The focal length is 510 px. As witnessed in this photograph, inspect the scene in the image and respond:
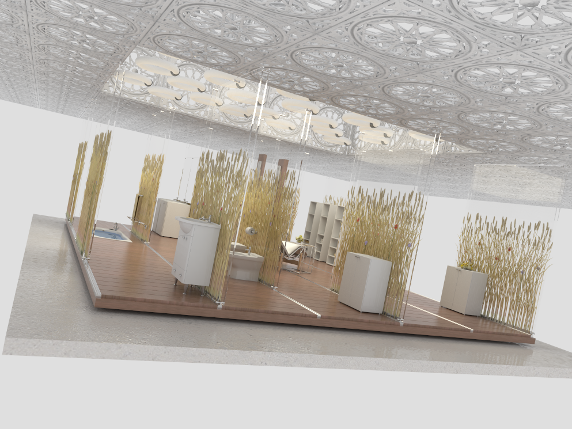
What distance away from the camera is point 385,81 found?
5772mm

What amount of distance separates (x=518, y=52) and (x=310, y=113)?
3.43 m

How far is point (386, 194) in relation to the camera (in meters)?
7.28

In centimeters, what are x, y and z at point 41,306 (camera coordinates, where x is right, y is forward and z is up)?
(-227, 476, -86)

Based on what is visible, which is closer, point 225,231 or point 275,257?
point 225,231

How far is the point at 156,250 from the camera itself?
9008 mm

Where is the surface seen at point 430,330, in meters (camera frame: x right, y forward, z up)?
(1.91, 6.75, -1.53)

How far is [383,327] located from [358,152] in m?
2.95

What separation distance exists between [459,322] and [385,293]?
1496 millimetres

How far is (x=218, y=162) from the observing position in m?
6.30

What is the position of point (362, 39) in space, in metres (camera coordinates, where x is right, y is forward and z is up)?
(0.68, 4.60, 1.58)

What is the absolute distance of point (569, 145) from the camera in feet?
23.5

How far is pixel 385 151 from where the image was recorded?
7482mm

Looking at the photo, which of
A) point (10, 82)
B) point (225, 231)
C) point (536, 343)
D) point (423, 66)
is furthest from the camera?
point (10, 82)

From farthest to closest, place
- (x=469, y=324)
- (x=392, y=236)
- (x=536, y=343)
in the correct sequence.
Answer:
(x=536, y=343), (x=469, y=324), (x=392, y=236)

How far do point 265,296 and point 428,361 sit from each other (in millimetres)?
2164

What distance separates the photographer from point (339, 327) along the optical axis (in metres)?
6.35

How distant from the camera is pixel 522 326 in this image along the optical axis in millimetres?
7813

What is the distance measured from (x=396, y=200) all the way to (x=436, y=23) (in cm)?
340

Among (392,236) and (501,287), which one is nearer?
(392,236)

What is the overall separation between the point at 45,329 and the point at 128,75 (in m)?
6.52

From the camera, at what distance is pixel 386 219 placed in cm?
718

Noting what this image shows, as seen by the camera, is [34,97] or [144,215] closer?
[144,215]
